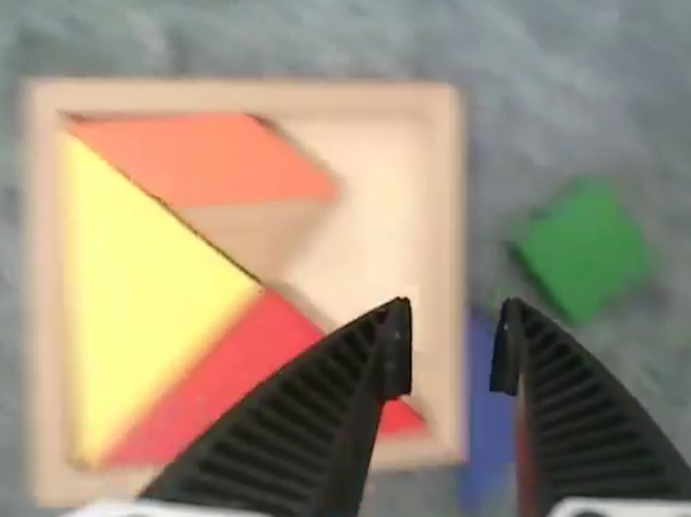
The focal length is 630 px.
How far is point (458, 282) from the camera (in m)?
0.21
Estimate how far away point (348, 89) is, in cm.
20.2
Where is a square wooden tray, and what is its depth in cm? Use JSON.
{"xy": [246, 96], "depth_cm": 19.6}
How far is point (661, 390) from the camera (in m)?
0.23
